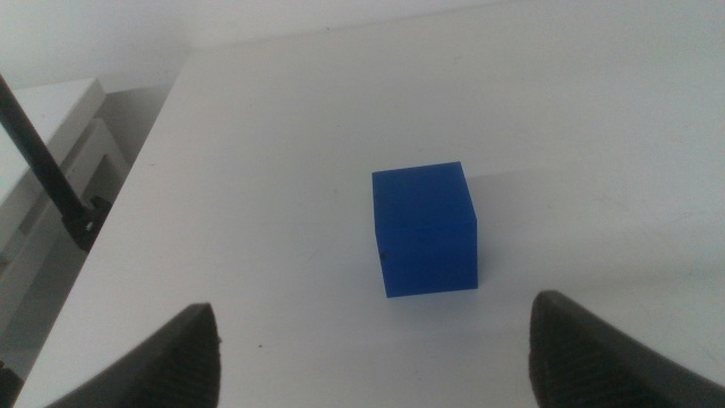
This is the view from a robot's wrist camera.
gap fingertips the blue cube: 13 centimeters.
